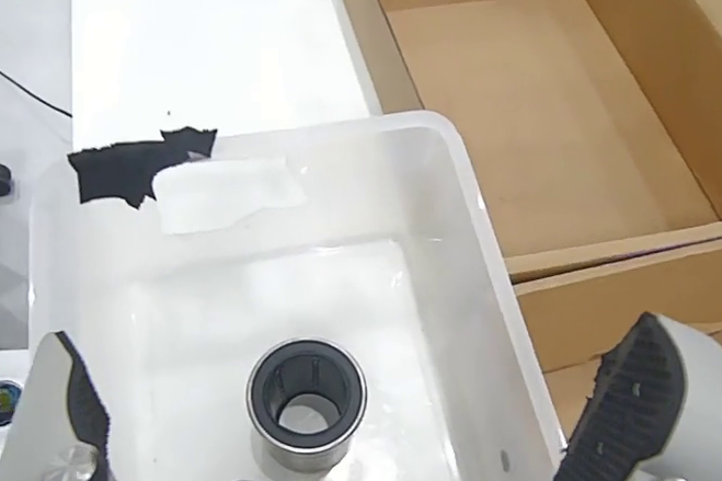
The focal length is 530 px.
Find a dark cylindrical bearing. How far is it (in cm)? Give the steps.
Pixel: (305, 371)
Endpoints: (248, 405), (365, 405)
Span in the image = 365 − 248 = 117 px
True span ≈ 5.0 cm
Distance = focal length × true span ÷ span in the image = 530 × 5.0 ÷ 117 = 22.6 cm
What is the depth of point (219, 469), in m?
0.276
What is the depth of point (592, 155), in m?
0.361
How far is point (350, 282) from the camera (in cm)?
32.1
